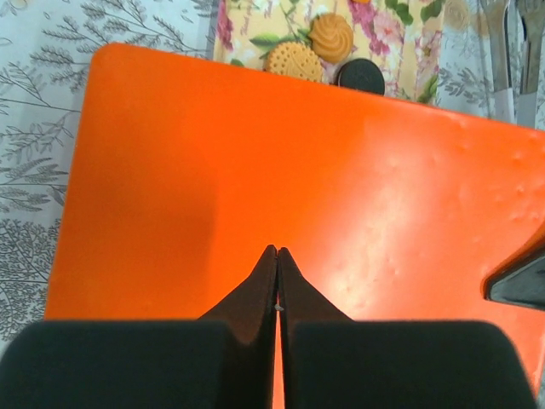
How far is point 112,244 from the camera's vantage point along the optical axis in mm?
193

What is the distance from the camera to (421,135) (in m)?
0.217

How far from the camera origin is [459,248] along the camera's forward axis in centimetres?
23.0

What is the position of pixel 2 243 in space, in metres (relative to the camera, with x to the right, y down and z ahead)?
(-0.176, 0.025, 0.243)

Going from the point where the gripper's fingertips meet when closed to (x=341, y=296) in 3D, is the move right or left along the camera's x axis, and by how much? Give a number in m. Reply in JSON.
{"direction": "right", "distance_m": 0.038}

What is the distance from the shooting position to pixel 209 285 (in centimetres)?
20.2

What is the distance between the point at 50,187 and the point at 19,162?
2.4 centimetres

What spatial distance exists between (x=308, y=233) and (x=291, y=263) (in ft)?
0.282

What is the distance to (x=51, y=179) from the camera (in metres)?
0.252

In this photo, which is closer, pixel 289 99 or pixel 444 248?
pixel 289 99

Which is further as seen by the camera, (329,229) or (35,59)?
(35,59)

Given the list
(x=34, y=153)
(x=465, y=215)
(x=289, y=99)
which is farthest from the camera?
(x=34, y=153)

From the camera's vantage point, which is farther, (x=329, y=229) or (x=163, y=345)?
(x=329, y=229)

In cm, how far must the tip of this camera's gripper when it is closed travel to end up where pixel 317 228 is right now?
6.6

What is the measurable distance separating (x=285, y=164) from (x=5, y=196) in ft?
0.613

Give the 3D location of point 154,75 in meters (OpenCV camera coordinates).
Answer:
(-0.061, -0.067, 0.191)

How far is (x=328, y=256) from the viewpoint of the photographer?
0.213m

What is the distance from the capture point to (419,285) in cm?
22.9

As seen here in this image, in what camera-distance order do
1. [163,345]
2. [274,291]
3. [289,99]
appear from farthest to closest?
[289,99]
[274,291]
[163,345]

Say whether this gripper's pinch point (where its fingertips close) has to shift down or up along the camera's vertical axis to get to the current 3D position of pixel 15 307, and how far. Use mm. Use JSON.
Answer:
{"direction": "down", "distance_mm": 47}

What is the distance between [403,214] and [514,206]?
0.256 feet

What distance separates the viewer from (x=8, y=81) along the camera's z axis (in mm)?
244

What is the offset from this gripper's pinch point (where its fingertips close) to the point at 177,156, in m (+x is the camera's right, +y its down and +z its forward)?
(-0.053, -0.046, 0.046)

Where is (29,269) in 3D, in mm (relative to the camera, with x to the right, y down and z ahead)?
(-162, 44, 247)

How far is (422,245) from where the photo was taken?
226 mm

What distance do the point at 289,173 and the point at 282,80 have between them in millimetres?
51
